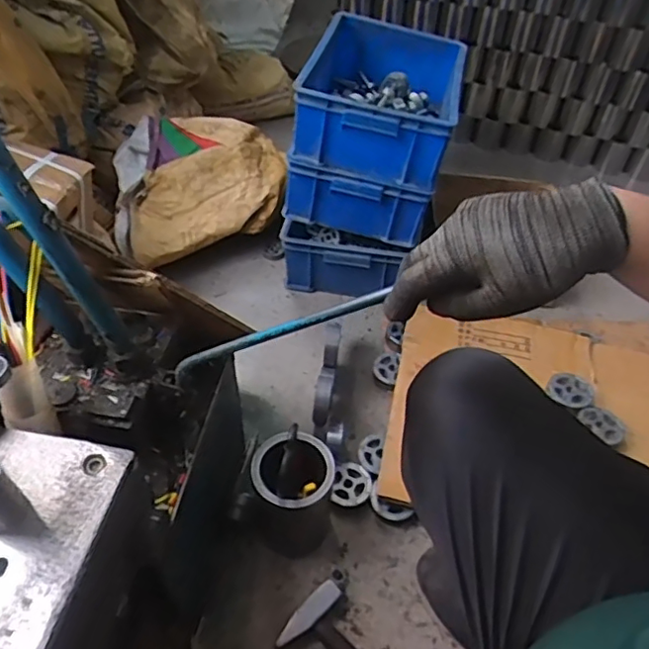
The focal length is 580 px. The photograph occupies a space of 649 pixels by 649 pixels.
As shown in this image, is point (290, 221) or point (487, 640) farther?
point (290, 221)

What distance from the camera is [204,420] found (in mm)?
793

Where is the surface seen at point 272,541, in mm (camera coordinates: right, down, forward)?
(-83, 347, 926)

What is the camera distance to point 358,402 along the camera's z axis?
1132 millimetres

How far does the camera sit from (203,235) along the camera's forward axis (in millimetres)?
1324

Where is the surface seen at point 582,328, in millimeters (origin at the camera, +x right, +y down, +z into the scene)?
(573, 10, 1286)

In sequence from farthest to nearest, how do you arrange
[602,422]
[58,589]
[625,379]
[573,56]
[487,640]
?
[573,56]
[625,379]
[602,422]
[487,640]
[58,589]

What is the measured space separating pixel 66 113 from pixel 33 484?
3.270ft

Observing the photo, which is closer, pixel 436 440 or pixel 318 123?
pixel 436 440

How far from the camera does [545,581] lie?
50.1cm

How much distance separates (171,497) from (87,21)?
3.704 ft

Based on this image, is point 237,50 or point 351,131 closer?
point 351,131

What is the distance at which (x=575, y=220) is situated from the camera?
0.373 m

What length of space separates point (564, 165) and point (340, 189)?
106.7cm

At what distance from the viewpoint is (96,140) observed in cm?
142.3

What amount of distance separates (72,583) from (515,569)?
0.371 meters

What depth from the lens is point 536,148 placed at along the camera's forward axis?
1.860 m

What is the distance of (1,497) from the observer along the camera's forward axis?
480 mm

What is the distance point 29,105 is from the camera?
3.797 ft

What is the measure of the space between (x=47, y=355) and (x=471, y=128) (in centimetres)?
152.6

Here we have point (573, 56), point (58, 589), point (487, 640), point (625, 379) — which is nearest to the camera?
point (58, 589)

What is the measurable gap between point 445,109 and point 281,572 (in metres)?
0.945

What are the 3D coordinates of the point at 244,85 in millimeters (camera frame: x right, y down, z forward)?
(-251, -754, 1828)
